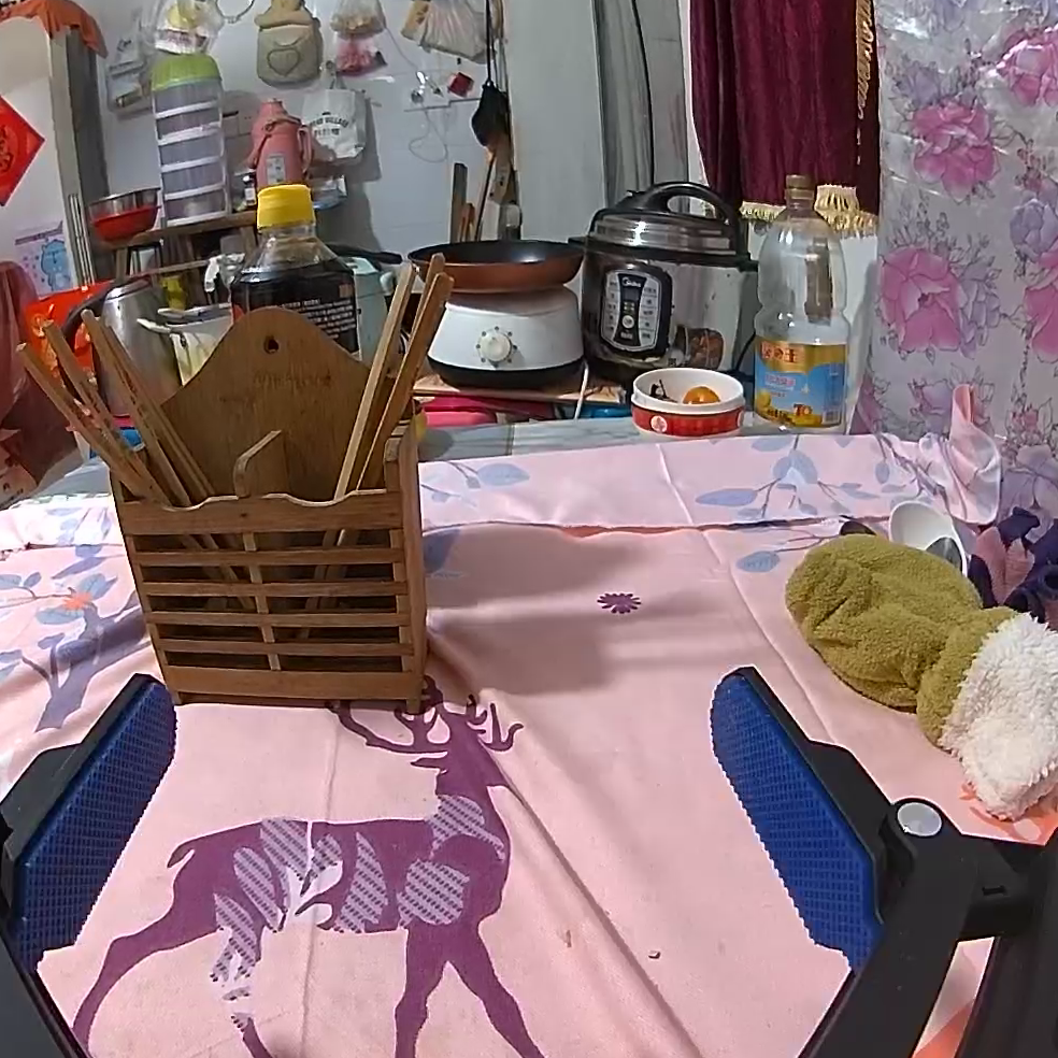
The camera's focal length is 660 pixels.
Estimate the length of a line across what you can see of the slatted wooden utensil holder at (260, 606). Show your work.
Real size ≈ 20.1 cm
Opposite edges: (258, 311), (277, 701)
Size in the image = √((277 - 258)² + (701 - 311)²) = 390 px
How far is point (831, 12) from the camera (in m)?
0.447
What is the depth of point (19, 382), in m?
1.818
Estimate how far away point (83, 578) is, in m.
0.470
